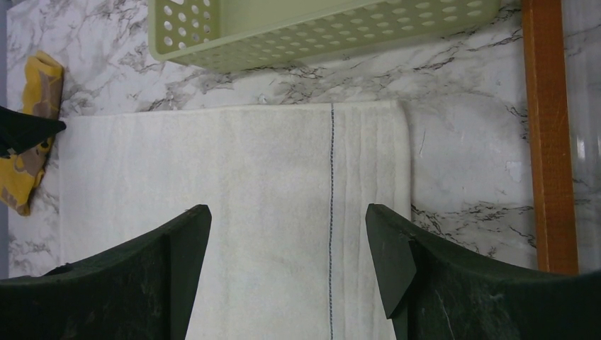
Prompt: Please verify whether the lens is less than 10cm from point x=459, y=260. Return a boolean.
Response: true

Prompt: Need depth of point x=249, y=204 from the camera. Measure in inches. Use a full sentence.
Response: From the viewpoint of this photo, point x=249, y=204 is 13.2in away.

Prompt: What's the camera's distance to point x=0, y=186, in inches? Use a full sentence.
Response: Along the camera's viewing axis, point x=0, y=186 is 23.4in out.

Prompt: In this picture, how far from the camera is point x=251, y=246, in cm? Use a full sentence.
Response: The depth of point x=251, y=246 is 33.4cm.

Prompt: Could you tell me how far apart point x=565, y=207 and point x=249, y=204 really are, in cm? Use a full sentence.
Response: distance from point x=565, y=207 to point x=249, y=204 is roughly 26.6cm

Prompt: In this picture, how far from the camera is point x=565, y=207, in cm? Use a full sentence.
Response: The estimated depth of point x=565, y=207 from the camera is 18.9cm.

